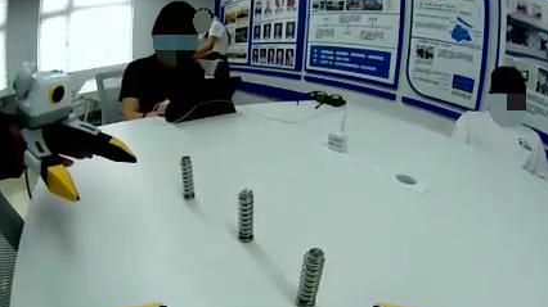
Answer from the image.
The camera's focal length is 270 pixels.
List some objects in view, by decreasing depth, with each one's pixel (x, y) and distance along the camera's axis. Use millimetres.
- gray mesh chair: [108, 82]; 1129 mm
- black laptop: [211, 96]; 779 mm
- white power adapter: [337, 141]; 540 mm
- metal spring: [185, 163]; 332 mm
- metal spring: [246, 197]; 260 mm

